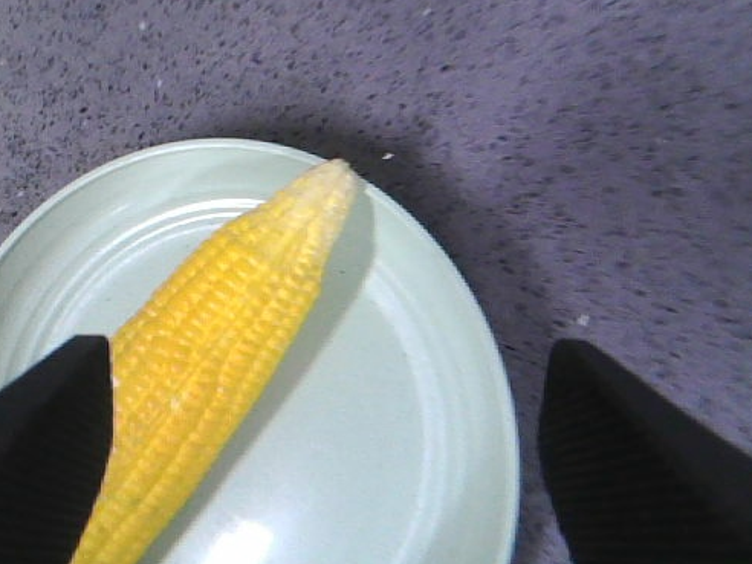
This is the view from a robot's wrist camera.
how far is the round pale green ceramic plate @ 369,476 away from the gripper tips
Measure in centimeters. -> 13.2
